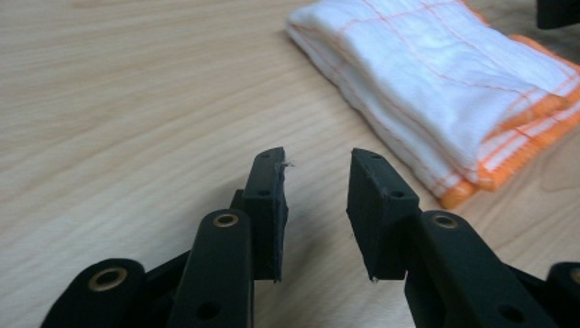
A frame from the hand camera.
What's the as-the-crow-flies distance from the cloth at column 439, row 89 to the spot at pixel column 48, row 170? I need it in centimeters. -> 17.6 centimeters
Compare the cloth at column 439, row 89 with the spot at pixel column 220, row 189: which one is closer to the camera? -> The spot at pixel column 220, row 189
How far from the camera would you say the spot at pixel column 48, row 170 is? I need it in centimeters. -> 11.6 centimeters
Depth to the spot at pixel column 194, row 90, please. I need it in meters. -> 0.150 meters
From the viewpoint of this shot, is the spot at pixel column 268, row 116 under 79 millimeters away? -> No
